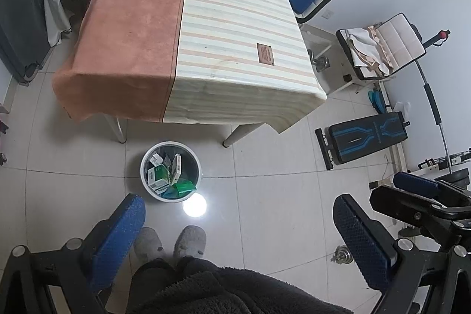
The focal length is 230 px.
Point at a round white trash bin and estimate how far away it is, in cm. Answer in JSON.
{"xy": [144, 170], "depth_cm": 83.9}
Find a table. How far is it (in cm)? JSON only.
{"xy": [199, 24], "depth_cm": 58.4}
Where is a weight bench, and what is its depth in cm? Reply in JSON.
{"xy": [363, 137], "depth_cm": 156.0}
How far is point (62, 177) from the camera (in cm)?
86.7
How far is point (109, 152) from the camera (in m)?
1.014
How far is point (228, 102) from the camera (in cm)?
64.9
